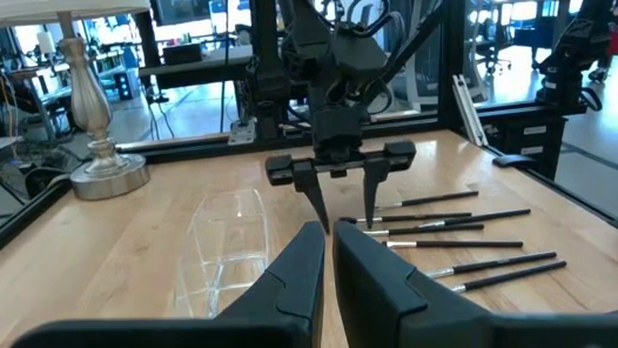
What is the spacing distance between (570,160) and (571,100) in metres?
2.197

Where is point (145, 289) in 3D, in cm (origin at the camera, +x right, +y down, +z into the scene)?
(-17.0, 12.0, 38.4)

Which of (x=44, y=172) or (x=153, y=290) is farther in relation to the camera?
(x=44, y=172)

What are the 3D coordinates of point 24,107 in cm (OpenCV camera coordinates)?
(-315.7, -73.5, 398.8)

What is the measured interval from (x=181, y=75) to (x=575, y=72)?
1042 mm

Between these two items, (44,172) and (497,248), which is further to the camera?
(44,172)

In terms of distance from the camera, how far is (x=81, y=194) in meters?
0.617

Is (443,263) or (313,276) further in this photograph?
(443,263)

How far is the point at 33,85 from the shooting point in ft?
12.711

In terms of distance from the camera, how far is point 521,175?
0.560 meters

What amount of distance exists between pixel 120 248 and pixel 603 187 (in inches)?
101.32

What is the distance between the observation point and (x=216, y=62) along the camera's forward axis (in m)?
1.216

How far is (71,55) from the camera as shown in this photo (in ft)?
1.851

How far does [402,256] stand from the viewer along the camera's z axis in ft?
1.325

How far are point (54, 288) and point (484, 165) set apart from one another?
60.7 centimetres

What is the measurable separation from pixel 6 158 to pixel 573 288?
416.2 centimetres

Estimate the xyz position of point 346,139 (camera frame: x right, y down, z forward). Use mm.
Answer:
(43, -41, 453)

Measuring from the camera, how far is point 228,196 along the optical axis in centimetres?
58.5

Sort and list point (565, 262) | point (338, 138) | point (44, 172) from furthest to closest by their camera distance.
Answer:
1. point (44, 172)
2. point (338, 138)
3. point (565, 262)

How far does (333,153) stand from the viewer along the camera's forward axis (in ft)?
1.522

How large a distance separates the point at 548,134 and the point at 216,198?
2.188ft

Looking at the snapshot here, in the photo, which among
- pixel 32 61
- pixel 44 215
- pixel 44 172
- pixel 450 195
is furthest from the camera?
pixel 32 61

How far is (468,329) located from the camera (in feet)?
0.134
